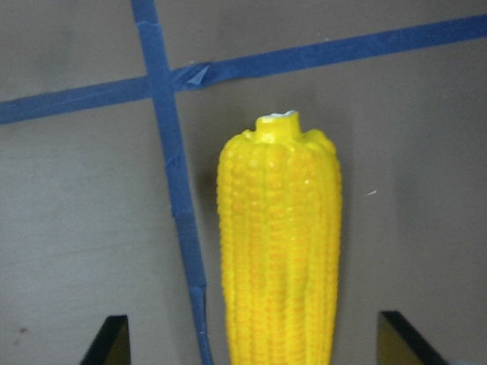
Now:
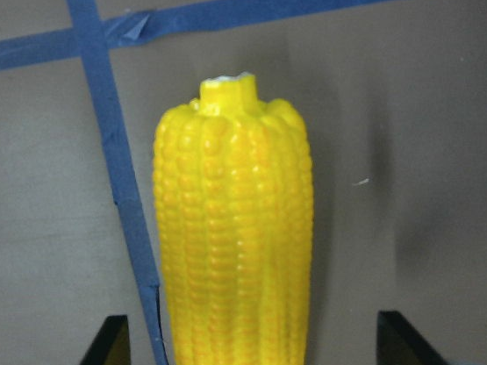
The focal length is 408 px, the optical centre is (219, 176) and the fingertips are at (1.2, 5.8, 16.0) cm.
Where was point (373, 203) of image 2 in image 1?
[380, 210]
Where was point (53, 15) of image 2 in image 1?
[131, 66]
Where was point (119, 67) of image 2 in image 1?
[183, 106]
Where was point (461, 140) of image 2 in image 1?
[445, 158]
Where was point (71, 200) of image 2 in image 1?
[136, 214]
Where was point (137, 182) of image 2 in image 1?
[191, 197]
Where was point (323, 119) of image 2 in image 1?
[341, 144]
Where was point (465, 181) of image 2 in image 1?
[450, 190]
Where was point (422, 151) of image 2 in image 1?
[416, 167]
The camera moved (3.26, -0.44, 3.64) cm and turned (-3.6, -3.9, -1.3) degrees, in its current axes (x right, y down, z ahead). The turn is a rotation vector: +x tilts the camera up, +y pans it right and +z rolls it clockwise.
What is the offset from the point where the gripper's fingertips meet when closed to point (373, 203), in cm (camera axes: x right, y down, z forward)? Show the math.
In image 1: (380, 210)
Lens distortion: small
With the camera's turn undone = (380, 210) rotated by (3.6, 3.9, 1.3) degrees = (412, 189)
Disparity in x = 412 − 373 = 39 px
Pixels from centre = 412 − 219 = 193 px
Depth = (focal length × move right − pixels from centre × move ahead) ÷ disparity = (408 × 3.26 − 193 × 3.64) ÷ 39 = (1330.08 − 702.52) ÷ 39 = 627.56 ÷ 39 = 16.1 cm
Right of the camera = (x − centre x) × depth ÷ focal length = (373 − 219) × 16.1 ÷ 408 = 6.1 cm
Down from the camera = (y − centre y) × depth ÷ focal length = (203 − 176) × 16.1 ÷ 408 = 1.1 cm
Offset = (right, down, depth) − fingertips = (6.1, 1.1, 16.1) − (1.2, 5.8, 16.0) = (4.9, -4.7, 0.1) cm
Would the fingertips close on that exact spot? no
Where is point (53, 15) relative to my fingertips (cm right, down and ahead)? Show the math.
In image 1: (131, 66)
Lens distortion: small
With the camera's turn undone = (131, 66) rotated by (3.6, 3.9, 1.3) degrees = (161, 38)
Disparity in x = 161 − 53 = 108 px
Pixels from centre = 161 − 219 = -58 px
Depth = (focal length × move right − pixels from centre × move ahead) ÷ disparity = (408 × 3.26 − (-58) × 3.64) ÷ 108 = (1330.08 − (-211.12)) ÷ 108 = 1541.2 ÷ 108 = 14.3 cm
Right of the camera = (x − centre x) × depth ÷ focal length = (53 − 219) × 14.3 ÷ 408 = -5.8 cm
Down from the camera = (y − centre y) × depth ÷ focal length = (15 − 176) × 14.3 ÷ 408 = -5.6 cm
Offset = (right, down, depth) − fingertips = (-5.8, -5.6, 14.3) − (1.2, 5.8, 16.0) = (-7.0, -11.4, -1.7) cm
Would the fingertips close on that exact spot? no
